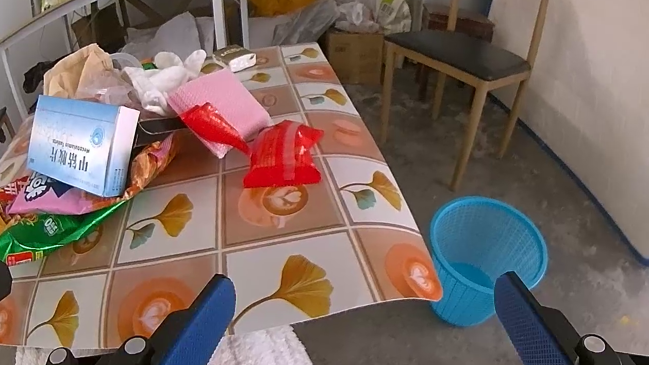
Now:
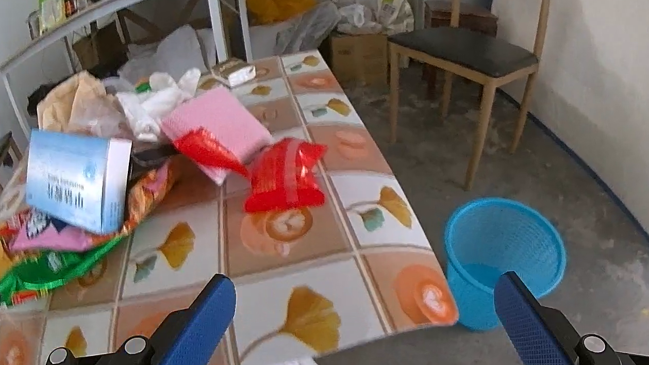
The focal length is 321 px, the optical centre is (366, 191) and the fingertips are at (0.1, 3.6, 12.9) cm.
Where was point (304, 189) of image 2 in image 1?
[302, 167]
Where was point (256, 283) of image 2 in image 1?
[252, 250]
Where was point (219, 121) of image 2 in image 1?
[223, 99]
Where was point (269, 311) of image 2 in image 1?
[264, 278]
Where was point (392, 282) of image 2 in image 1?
[382, 257]
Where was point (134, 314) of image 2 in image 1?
[129, 279]
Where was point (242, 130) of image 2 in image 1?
[244, 110]
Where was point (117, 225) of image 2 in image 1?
[119, 190]
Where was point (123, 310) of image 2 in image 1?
[118, 275]
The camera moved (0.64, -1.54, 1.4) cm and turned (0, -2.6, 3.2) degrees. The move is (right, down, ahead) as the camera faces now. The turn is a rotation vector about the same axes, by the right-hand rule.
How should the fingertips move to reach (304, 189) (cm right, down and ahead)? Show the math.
In image 1: (302, 167)
Lens distortion: small
Without the rotation = (302, 167) rotated by (0, 2.6, -3.2) degrees = (316, 170)
Disparity in y = 170 - 189 = -19 px
Pixels from centre = 170 - 191 = -21 px
Depth = (focal length · move down - pixels from centre · move ahead) / disparity = (321 · (-1.54) - (-21) · 1.4) / (-19) = (-494.34 - (-29.4)) / (-19) = -464.94 / (-19) = 24.5 cm
Right of the camera = (x - centre x) · depth / focal length = (304 - 366) · 24.5 / 321 = -4.7 cm
Down from the camera = (y - centre y) · depth / focal length = (189 - 191) · 24.5 / 321 = -0.2 cm
From the fingertips = (right, down, depth) - fingertips = (-4.7, -0.2, 24.5) - (0.1, 3.6, 12.9) = (-4.8, -3.8, 11.6) cm
Between the fingers? no
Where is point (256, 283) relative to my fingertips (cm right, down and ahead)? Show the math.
In image 1: (252, 250)
Lens distortion: too large to triangulate
Estimated depth ≈ 19.8 cm
Right of the camera ≈ -7.3 cm
Down from the camera ≈ 6.1 cm
From the fingertips = (right, down, depth) - fingertips = (-7.3, 6.1, 19.8) - (0.1, 3.6, 12.9) = (-7.4, 2.5, 6.9) cm
Between the fingers? no
